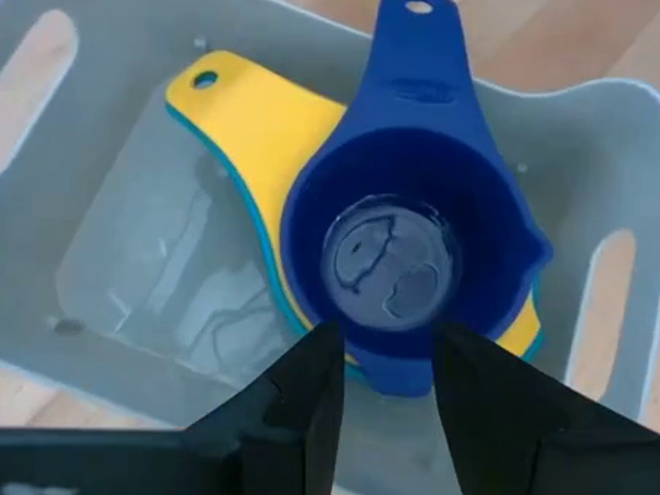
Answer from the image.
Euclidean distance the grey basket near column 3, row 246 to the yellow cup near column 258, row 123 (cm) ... 9
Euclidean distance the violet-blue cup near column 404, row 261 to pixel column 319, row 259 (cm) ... 3
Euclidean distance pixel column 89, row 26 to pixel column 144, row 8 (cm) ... 2
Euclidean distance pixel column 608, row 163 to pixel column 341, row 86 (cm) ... 10
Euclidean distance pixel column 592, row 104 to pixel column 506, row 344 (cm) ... 8
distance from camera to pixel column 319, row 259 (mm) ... 164
